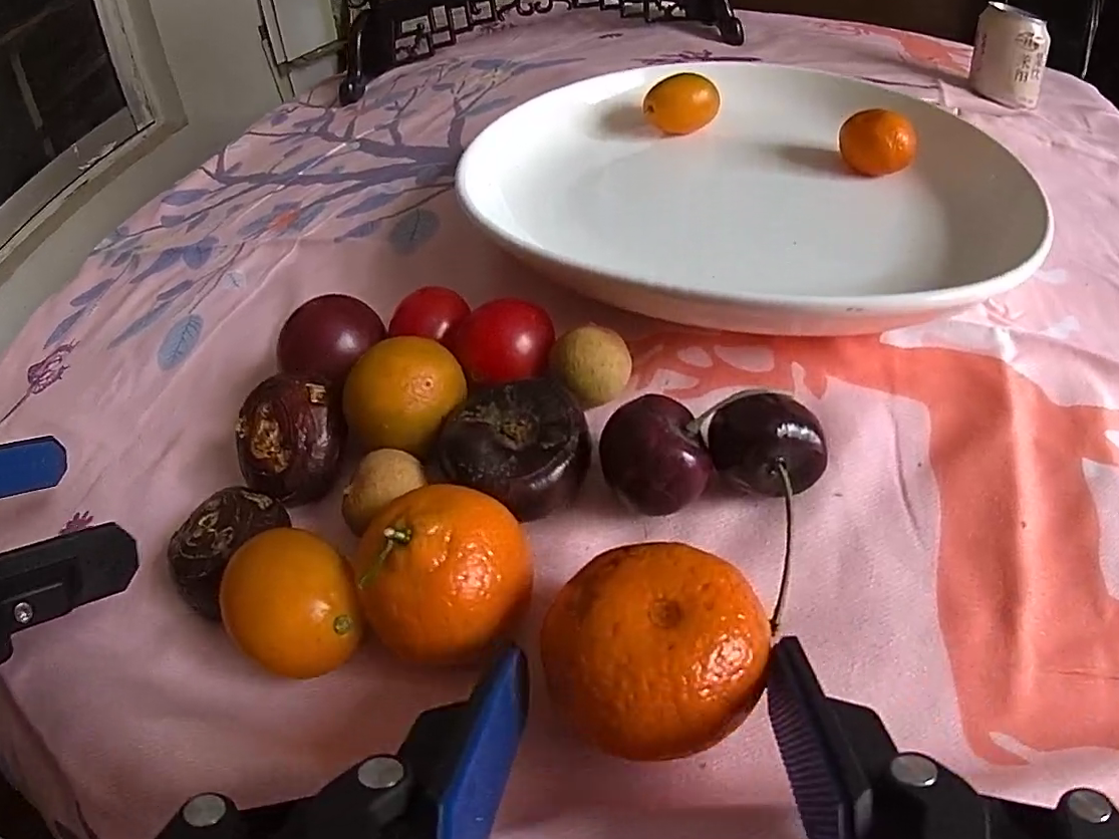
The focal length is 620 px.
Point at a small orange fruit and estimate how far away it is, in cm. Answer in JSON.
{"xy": [653, 641], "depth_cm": 10.5}
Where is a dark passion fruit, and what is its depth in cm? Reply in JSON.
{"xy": [519, 438], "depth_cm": 15.3}
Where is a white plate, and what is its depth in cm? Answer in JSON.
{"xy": [743, 225], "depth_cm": 23.2}
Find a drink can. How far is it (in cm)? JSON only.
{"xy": [1010, 39], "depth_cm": 32.9}
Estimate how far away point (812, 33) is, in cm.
49.1
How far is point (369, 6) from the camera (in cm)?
42.4
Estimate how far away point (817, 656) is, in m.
0.134
